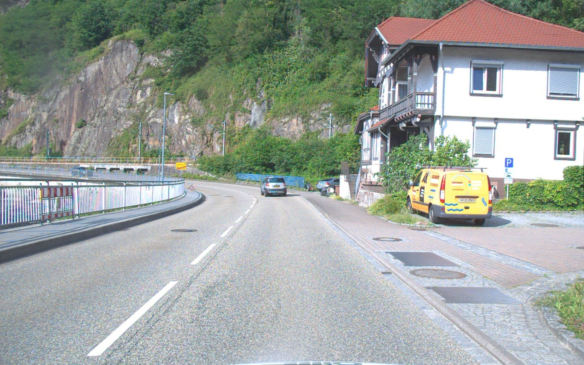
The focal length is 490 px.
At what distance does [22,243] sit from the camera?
10.2 meters

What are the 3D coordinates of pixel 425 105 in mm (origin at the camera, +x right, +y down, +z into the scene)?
(6690, -3686, 25602)

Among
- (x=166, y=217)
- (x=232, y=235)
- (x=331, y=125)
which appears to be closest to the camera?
(x=232, y=235)

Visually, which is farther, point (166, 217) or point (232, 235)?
point (166, 217)

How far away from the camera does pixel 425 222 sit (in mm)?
16671

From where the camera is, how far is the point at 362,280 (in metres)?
7.77

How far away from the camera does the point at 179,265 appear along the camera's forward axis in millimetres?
9189

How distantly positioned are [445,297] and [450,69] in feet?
62.8

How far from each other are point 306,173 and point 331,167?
4525mm

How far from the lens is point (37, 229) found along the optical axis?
12782 millimetres

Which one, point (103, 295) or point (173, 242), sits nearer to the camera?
point (103, 295)

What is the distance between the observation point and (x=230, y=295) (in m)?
6.75

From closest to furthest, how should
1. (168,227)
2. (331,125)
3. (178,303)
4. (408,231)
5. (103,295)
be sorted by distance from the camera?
1. (178,303)
2. (103,295)
3. (408,231)
4. (168,227)
5. (331,125)

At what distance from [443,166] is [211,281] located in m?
12.5

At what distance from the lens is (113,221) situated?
52.0 ft

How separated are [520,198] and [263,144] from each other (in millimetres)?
46345

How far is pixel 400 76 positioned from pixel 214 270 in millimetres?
21887

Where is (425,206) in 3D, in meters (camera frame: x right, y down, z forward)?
(4.81, 0.98, 18.32)

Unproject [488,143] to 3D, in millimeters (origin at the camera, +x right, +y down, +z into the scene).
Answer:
(9374, -1676, 23985)

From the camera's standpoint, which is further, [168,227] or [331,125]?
[331,125]

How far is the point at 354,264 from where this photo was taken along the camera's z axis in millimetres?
9345

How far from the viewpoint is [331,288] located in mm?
7199

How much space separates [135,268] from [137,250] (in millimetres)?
2208
